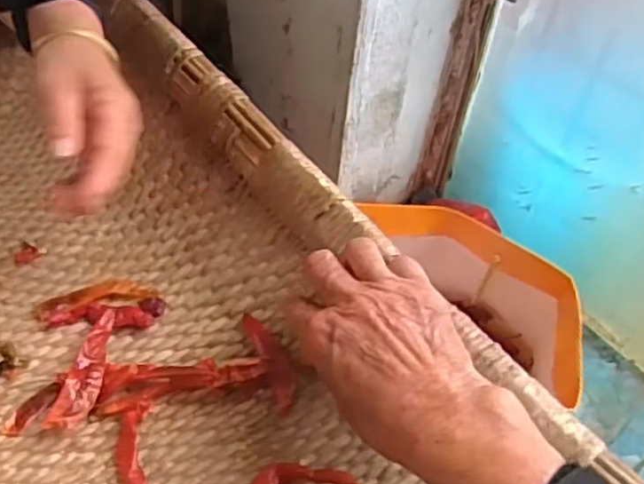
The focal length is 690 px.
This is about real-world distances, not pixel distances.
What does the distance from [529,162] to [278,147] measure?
0.575 m

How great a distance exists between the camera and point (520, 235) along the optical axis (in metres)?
1.018

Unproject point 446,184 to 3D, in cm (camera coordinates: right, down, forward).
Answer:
(19.4, -9.0, 108.4)

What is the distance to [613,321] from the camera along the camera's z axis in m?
0.980

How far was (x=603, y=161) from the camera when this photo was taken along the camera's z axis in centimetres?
87.1

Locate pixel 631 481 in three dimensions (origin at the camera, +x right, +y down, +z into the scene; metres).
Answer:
(0.155, 0.120, 0.353)

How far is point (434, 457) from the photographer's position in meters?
0.303

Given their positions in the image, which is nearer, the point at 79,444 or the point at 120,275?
the point at 79,444

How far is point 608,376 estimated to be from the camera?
947 mm

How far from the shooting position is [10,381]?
42.6cm

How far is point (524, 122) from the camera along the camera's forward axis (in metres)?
0.931

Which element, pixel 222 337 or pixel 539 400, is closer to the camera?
pixel 539 400

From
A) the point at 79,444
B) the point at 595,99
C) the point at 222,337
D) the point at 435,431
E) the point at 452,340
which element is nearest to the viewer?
the point at 435,431

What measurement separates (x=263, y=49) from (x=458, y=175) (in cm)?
35.1

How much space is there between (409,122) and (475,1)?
7.29 inches

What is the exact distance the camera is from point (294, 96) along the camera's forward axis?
0.936 m

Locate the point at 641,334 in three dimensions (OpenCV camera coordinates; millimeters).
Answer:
(430, 125, 951)

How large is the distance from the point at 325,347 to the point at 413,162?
75.0 centimetres

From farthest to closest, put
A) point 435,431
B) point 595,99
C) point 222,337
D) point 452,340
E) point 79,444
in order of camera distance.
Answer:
1. point 595,99
2. point 222,337
3. point 79,444
4. point 452,340
5. point 435,431

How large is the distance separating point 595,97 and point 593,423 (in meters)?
0.404

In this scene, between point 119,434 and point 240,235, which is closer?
point 119,434

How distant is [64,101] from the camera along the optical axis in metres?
0.410

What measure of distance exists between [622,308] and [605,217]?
138mm
